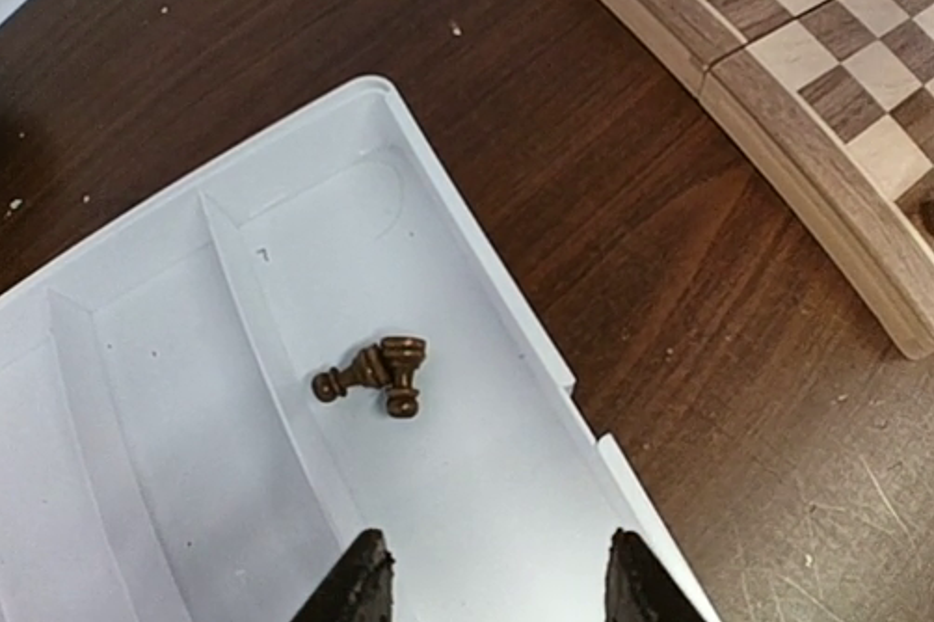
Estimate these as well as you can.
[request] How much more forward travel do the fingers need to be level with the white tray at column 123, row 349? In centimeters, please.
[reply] ~12.3 cm
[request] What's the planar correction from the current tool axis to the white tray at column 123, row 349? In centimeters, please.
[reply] left: 15.6 cm / down: 5.0 cm
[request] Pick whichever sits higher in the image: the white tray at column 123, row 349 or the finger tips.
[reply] the white tray at column 123, row 349
